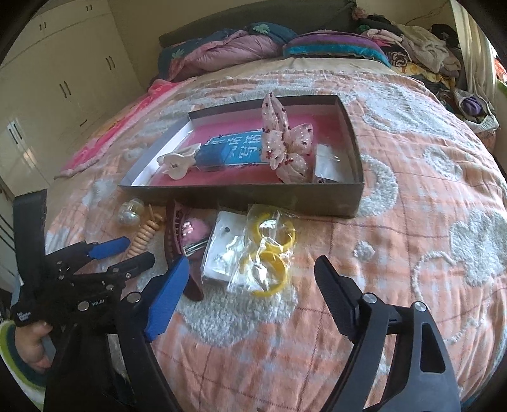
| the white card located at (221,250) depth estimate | 157 mm. |
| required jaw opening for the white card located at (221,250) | 31 mm. |
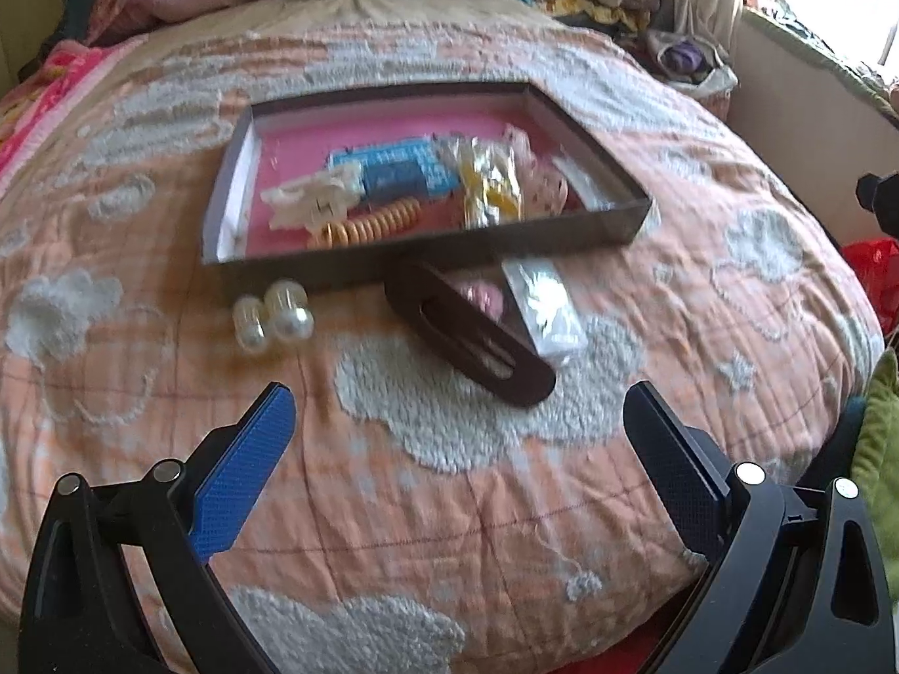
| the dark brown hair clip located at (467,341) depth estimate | 205 mm. |
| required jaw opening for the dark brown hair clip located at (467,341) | 32 mm. |
